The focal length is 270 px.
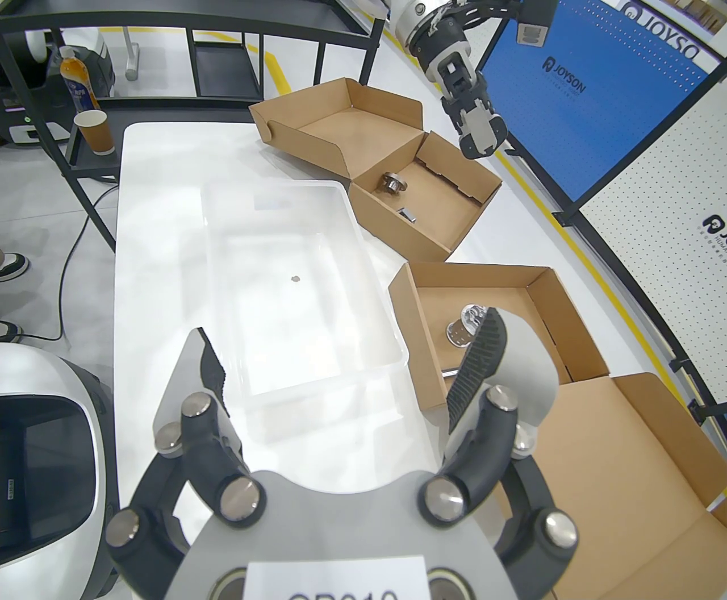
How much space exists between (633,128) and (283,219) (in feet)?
6.159

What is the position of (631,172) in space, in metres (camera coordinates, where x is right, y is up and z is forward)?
(1.504, 0.684, 1.368)

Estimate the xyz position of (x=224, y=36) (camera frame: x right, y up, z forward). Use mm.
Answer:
(-947, 1853, 1789)

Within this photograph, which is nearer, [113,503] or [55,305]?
[113,503]

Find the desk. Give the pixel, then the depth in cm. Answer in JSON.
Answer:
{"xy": [147, 226], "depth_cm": 38.3}

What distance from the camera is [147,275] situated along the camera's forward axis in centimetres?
35.1

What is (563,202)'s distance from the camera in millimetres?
1646

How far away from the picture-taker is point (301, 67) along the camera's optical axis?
195.4 centimetres

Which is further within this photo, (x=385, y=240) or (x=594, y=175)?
(x=594, y=175)

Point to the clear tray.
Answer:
(341, 226)

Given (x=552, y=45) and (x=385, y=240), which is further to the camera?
(x=552, y=45)

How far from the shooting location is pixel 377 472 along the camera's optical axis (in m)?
0.316

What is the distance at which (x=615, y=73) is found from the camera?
1186 millimetres

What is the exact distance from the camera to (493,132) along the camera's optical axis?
31.1 cm

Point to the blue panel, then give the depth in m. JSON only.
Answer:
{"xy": [568, 113], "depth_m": 1.430}

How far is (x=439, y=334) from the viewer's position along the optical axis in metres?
0.430

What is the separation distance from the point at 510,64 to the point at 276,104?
5.943ft

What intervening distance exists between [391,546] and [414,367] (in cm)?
34.0

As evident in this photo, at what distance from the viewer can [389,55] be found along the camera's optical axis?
2200 millimetres

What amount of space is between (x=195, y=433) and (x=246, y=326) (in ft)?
0.999
